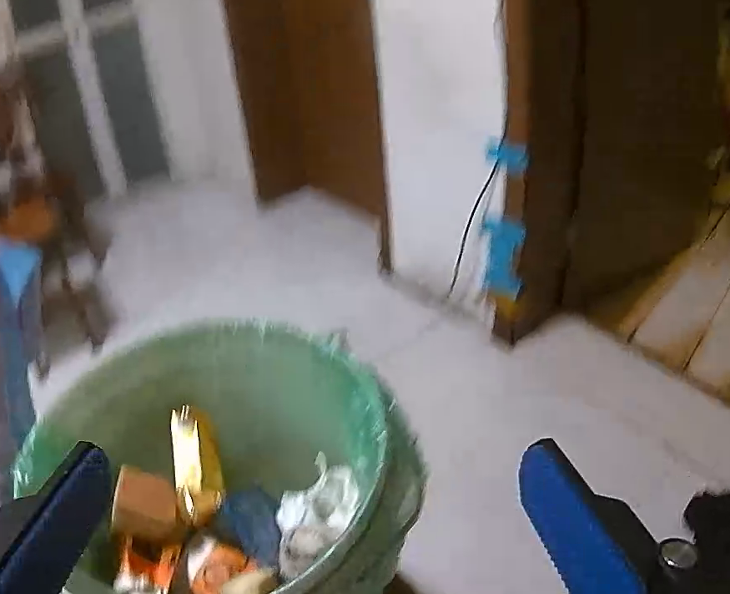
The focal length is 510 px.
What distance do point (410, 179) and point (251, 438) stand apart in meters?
1.162

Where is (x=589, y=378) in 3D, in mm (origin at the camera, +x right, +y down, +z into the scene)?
(609, 215, 1283)

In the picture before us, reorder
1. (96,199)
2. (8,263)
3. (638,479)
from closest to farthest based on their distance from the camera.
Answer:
(8,263)
(638,479)
(96,199)

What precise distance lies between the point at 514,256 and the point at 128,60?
2.078 meters

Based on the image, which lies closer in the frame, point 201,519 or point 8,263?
point 201,519

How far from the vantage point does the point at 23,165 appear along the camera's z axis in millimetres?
1932

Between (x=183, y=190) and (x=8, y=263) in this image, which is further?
(x=183, y=190)

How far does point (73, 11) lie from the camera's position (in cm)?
187.2

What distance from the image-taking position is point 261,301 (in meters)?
1.686

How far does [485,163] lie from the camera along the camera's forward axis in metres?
1.210

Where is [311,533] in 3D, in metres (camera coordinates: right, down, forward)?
(-0.035, 0.167, 0.336)

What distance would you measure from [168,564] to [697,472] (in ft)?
3.861

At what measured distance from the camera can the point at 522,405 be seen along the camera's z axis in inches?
48.77

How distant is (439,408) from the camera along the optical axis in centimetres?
125.4

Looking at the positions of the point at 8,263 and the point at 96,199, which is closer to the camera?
the point at 8,263

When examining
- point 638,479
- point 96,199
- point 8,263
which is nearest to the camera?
point 8,263

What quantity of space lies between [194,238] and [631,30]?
1814mm

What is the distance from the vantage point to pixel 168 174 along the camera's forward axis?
101.53 inches

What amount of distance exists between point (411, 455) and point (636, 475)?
0.994 meters

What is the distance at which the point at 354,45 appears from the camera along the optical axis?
5.401ft

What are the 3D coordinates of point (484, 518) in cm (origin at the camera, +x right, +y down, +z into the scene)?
(25.7, 45.9, 98.7)

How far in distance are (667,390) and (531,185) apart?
0.673m

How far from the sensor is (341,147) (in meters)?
2.000
